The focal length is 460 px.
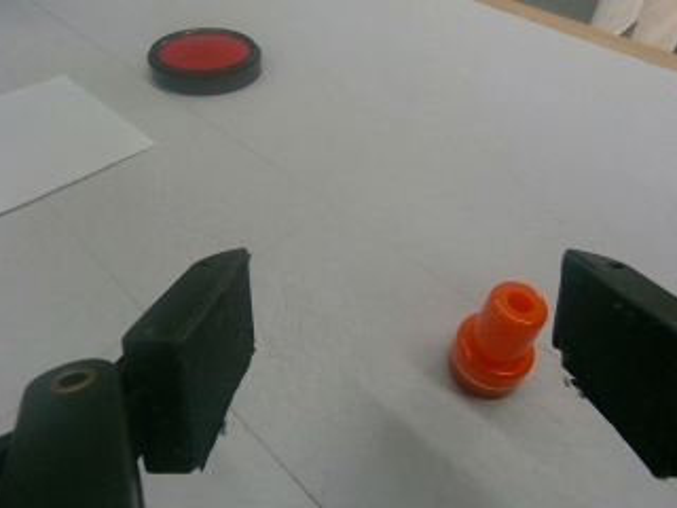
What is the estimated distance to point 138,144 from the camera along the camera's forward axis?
0.245 metres

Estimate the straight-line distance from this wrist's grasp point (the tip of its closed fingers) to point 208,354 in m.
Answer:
0.052

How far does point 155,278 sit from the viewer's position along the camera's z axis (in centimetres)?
18.4

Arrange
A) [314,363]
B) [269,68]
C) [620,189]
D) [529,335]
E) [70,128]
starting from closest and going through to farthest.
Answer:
[529,335] < [314,363] < [620,189] < [70,128] < [269,68]

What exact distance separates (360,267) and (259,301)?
4.3cm

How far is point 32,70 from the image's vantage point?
0.296 meters

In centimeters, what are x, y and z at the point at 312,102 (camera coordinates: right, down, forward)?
(-1.6, -9.2, 27.9)

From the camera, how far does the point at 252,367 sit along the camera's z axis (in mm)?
158

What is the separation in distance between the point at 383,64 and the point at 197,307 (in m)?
0.287

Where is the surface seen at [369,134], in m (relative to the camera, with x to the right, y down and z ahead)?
(0.017, -0.067, 0.257)

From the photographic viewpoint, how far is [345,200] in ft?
0.716

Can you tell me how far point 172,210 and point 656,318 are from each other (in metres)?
0.191

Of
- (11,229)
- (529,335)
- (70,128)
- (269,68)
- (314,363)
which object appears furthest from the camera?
(269,68)

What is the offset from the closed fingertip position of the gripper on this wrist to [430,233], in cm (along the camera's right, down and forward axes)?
(2.7, -1.5, 9.3)

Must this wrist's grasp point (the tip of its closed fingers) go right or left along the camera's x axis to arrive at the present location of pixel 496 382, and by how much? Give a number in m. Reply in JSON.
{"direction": "right", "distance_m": 0.036}

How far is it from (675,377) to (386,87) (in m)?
0.263

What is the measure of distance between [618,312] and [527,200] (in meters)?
0.159

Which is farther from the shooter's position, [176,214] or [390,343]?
[176,214]

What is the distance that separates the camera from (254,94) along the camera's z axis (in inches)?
11.22

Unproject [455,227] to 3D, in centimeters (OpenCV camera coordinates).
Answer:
(5.4, -1.2, 20.7)

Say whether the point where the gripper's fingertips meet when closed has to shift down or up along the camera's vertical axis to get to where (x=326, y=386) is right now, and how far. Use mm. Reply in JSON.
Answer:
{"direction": "down", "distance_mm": 38}

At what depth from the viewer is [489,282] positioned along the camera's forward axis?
0.610 ft

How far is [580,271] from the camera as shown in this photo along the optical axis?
0.085 m

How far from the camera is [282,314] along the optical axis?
17.4 centimetres

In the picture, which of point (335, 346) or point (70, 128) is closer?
point (335, 346)

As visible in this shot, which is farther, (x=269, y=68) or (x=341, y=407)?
(x=269, y=68)

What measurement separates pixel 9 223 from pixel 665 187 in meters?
0.316
